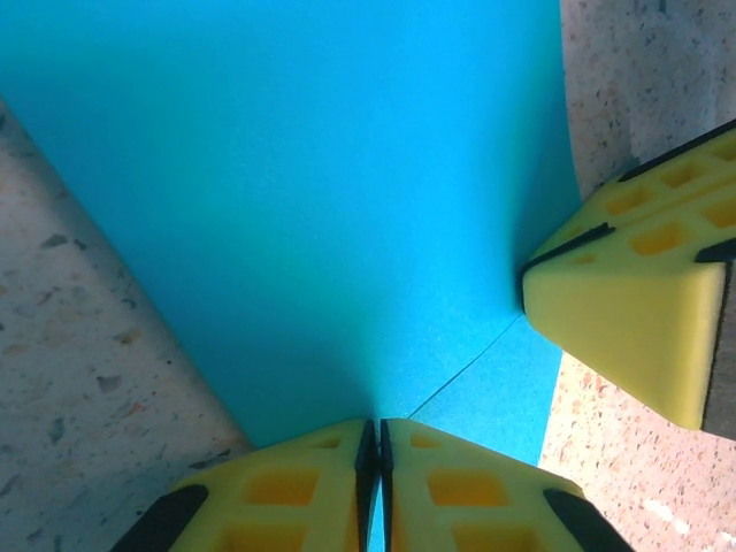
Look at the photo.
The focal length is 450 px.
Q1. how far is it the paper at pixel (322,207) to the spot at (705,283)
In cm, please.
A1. 6.3 cm

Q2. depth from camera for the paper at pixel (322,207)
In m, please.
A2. 0.077 m

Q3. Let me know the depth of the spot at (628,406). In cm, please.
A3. 15.0 cm

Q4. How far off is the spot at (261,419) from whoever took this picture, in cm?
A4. 7.9 cm

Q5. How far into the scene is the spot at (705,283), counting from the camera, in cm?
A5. 7.0 cm

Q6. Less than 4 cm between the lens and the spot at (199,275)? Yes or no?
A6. no

